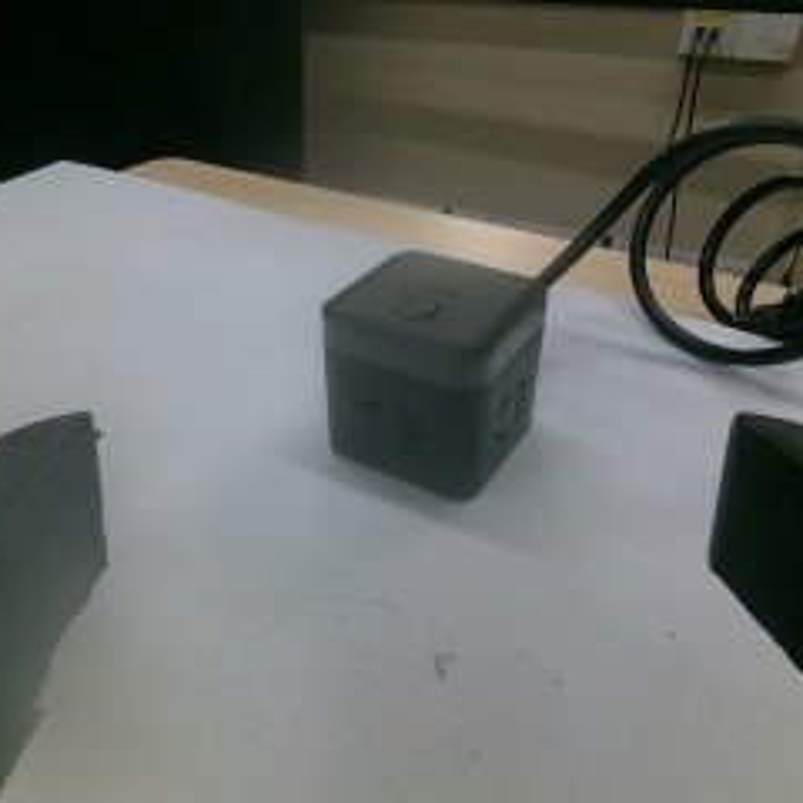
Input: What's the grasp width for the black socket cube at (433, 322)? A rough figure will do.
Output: Probably around 7 cm.
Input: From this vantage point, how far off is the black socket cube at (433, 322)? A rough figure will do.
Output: Approximately 22 cm.
